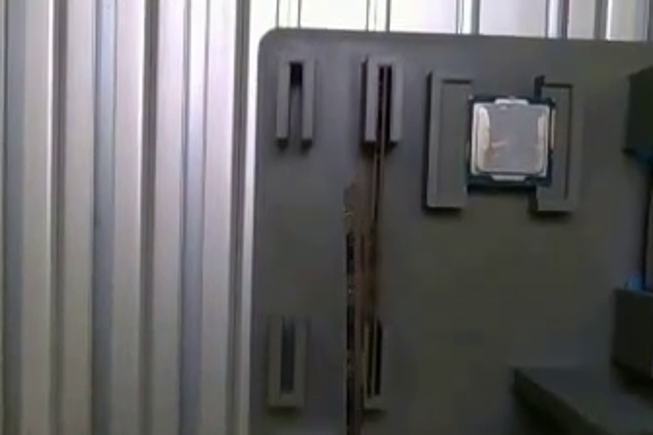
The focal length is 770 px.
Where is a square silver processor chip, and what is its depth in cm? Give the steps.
Pixel: (511, 129)
Edges: (509, 182), (512, 99)
Size in pixels = sqrt((512 - 509)**2 + (182 - 99)**2) = 83 px
Real size ~ 3.4 cm
Depth = focal length * real size / size in pixels = 770 * 3.4 / 83 = 31.5 cm
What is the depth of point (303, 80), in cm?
31.4
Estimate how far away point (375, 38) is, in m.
0.33
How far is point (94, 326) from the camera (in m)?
0.34
